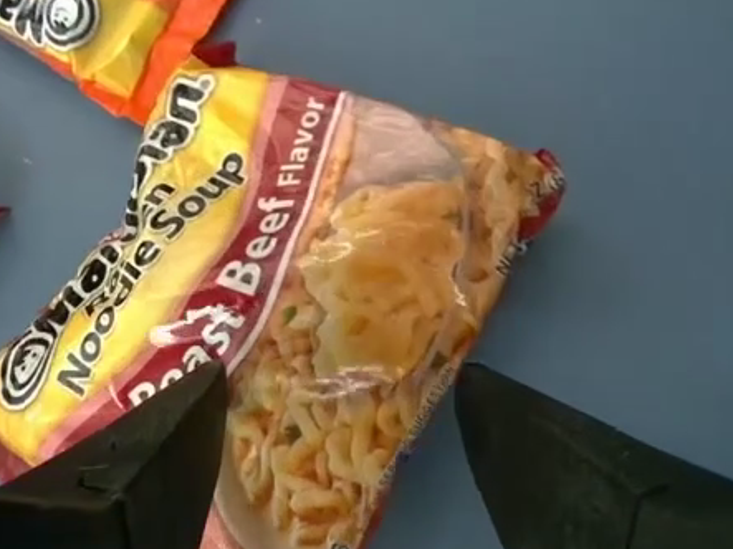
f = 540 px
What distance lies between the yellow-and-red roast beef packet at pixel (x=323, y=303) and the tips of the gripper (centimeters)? 1.8 cm
